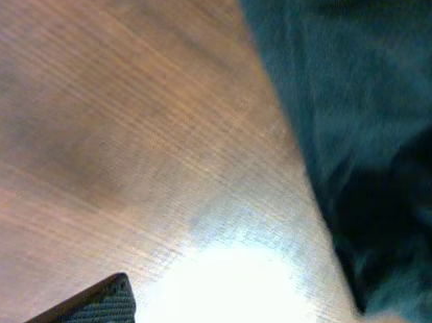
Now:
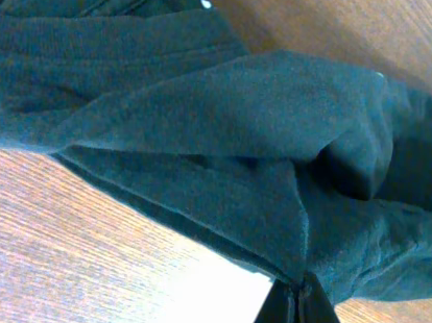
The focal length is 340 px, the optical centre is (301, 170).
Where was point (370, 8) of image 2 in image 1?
out of view
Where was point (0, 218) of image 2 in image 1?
out of view
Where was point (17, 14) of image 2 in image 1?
out of view
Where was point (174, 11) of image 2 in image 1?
out of view
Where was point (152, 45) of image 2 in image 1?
out of view
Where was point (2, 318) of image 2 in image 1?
out of view
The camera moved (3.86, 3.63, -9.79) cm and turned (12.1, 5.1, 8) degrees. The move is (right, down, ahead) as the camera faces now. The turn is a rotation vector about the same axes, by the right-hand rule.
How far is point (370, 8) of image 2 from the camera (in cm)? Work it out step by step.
Match in image 1: out of view, so can't triangulate
Estimated depth ≈ 27.0 cm
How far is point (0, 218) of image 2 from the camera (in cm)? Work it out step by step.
Match in image 1: out of view, so can't triangulate
Estimated depth ≈ 17.3 cm
